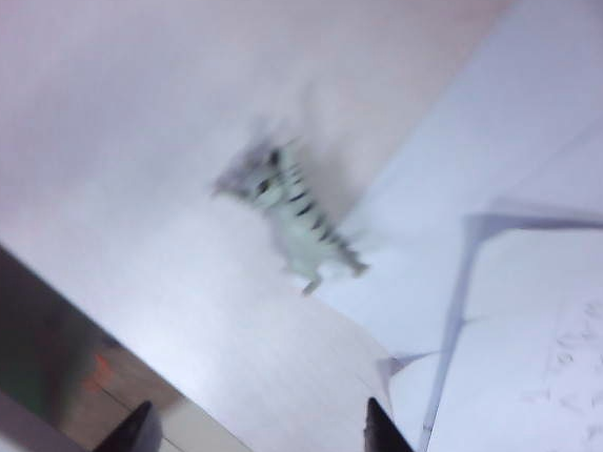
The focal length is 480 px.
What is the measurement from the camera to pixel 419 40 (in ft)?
0.574

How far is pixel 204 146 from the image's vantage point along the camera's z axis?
0.620 ft

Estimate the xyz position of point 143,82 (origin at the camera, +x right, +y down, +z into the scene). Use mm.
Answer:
(-60, -55, 183)

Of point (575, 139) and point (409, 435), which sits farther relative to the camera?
point (409, 435)

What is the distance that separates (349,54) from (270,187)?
0.195 ft

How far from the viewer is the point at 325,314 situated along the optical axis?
0.211m

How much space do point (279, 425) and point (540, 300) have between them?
0.437 ft

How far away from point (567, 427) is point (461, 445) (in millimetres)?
50

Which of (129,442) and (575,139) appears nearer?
(129,442)

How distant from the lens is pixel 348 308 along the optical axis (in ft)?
0.687

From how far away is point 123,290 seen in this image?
0.690 feet

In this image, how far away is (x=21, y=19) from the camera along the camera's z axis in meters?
0.179

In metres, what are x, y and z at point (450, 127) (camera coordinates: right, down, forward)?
(0.058, -0.038, 0.183)

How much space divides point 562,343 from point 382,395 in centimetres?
8.3

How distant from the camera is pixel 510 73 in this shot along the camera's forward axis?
17.6 centimetres

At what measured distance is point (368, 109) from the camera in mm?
182

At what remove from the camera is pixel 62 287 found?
211 mm

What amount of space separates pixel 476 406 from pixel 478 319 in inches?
1.78

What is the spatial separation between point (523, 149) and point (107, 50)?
0.533ft

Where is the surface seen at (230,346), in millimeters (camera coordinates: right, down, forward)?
(-32, 54, 218)

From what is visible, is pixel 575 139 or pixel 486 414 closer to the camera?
pixel 575 139

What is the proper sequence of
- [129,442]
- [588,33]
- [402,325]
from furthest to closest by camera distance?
1. [402,325]
2. [588,33]
3. [129,442]

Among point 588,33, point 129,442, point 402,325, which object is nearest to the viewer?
point 129,442
